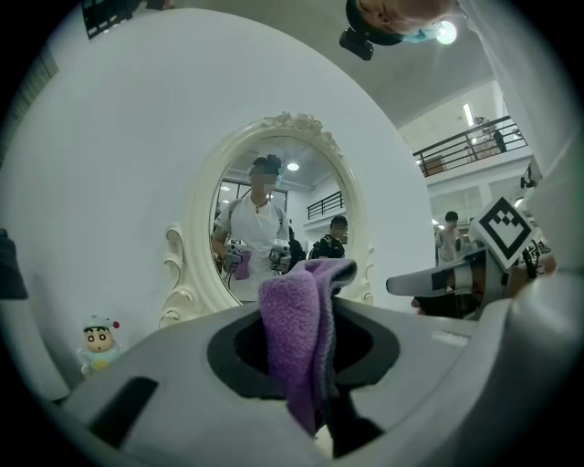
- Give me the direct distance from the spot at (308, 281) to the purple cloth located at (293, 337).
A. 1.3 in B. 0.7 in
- A. 1.3 in
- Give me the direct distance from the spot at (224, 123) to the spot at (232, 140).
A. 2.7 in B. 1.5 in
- A. 2.7 in
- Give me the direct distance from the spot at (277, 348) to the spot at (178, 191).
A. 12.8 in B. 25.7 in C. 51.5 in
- A. 12.8 in
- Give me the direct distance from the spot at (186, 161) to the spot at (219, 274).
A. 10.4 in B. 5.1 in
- A. 10.4 in
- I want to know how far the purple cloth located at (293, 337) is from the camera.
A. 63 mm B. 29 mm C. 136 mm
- A. 63 mm
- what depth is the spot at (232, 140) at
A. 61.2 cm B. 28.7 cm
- B. 28.7 cm
